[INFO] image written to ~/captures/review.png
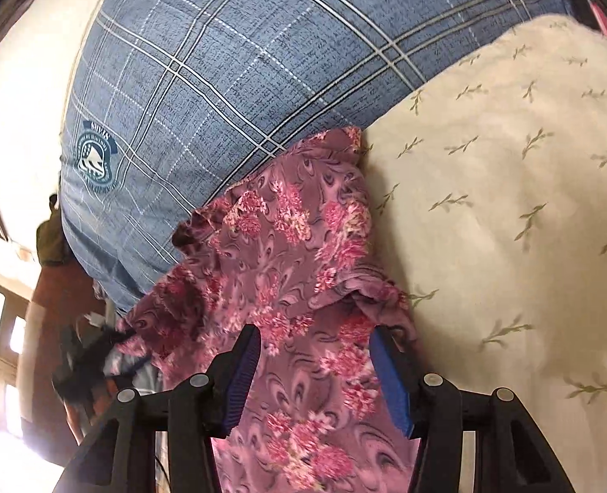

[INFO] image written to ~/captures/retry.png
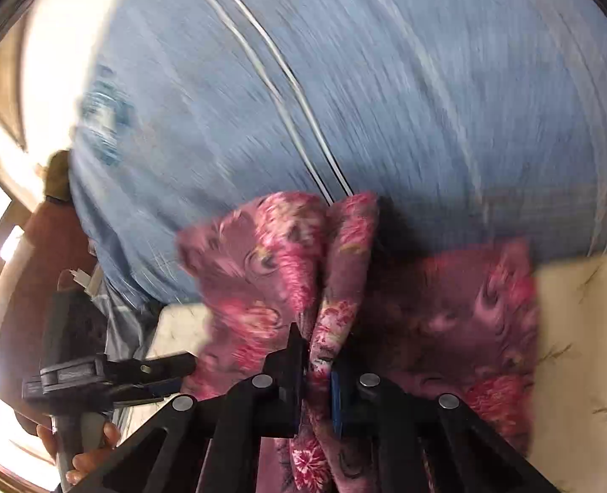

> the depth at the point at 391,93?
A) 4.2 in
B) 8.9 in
A)
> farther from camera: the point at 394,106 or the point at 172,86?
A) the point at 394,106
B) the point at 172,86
B)
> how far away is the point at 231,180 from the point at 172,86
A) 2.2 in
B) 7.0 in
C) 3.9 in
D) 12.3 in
C)
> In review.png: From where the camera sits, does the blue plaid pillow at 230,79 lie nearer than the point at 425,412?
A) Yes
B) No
B)
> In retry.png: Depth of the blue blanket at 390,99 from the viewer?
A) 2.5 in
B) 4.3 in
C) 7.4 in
B)
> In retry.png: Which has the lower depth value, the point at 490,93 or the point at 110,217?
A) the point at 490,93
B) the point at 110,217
A)
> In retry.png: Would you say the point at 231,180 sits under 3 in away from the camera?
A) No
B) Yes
A)
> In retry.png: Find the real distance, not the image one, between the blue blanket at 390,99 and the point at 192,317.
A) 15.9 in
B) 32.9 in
A)
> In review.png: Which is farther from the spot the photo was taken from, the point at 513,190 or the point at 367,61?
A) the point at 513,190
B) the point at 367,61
B)
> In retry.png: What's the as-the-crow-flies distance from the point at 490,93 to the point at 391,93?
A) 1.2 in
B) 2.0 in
B)
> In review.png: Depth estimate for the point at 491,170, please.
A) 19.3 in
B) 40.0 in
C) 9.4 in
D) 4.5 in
D)
